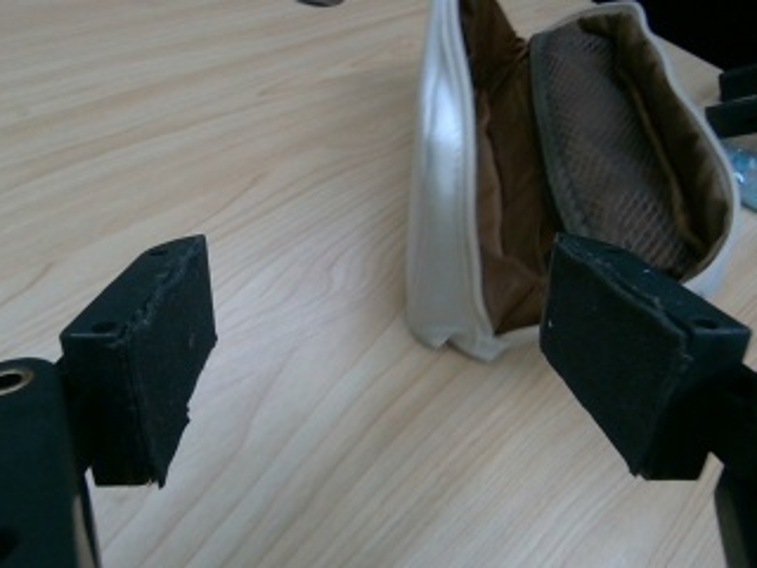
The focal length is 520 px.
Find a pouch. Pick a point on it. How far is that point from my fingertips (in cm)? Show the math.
Where the fingertips would meet: pixel (391, 293), depth ≈ 11.2 cm
Pouch: pixel (566, 143), depth ≈ 23.1 cm
Ahead = object depth - fingertip depth = 23.1 - 11.2 = 11.9 cm
Right of the fingertips ≈ 9.0 cm
Down from the fingertips ≈ -6.6 cm
Total distance = √(ahead² + right² + down²) = √(11.9² + 9.0² + (-6.6)²) = 16.3 cm
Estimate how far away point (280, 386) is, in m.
0.204
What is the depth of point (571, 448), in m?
0.206
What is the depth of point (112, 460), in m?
0.076
